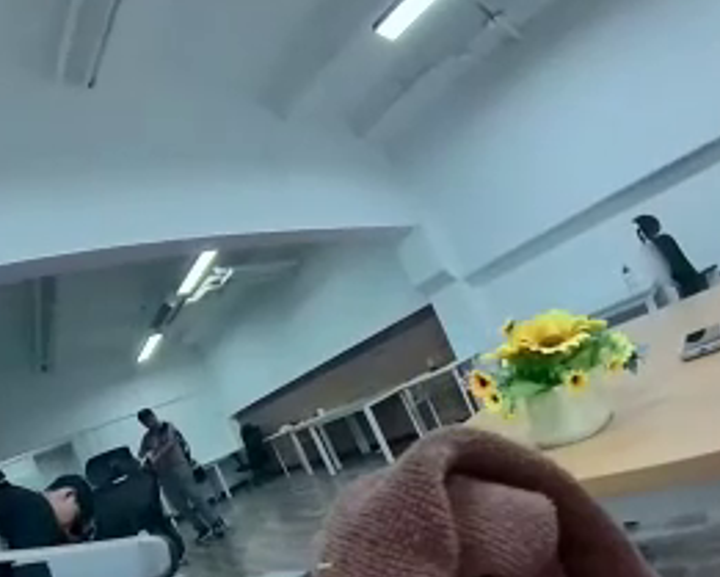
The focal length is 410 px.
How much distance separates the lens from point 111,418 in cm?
513.5

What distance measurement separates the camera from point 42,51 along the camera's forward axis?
2117 millimetres

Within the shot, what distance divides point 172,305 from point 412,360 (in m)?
3.016

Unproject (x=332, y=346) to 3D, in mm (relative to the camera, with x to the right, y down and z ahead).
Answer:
(-359, 746, 5352)

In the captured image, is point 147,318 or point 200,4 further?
point 147,318

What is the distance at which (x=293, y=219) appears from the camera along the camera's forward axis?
3087 mm

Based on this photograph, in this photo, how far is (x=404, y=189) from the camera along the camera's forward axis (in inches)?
167.23

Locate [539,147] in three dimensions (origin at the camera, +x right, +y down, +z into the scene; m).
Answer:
(1.517, -1.240, 3.411)

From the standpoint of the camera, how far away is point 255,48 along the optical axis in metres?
2.942

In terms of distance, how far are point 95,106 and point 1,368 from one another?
14.332ft

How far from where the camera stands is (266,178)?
3076 millimetres

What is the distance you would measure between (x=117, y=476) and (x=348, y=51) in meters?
3.350

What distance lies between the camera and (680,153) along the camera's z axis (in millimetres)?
2684

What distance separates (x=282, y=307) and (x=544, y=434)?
5.452 meters

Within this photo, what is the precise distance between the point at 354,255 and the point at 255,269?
125.6 cm

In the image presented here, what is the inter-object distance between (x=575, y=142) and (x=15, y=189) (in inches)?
152.35

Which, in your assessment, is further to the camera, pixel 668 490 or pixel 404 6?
pixel 404 6

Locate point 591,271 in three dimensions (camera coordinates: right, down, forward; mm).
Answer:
(1979, -190, 3331)

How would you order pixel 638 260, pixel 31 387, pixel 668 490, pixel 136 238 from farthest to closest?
pixel 31 387, pixel 638 260, pixel 136 238, pixel 668 490

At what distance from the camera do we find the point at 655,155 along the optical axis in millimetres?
2816

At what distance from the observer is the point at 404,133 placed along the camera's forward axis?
423.7 cm

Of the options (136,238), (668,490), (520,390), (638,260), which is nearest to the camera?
(668,490)

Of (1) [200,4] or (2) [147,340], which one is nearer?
(1) [200,4]
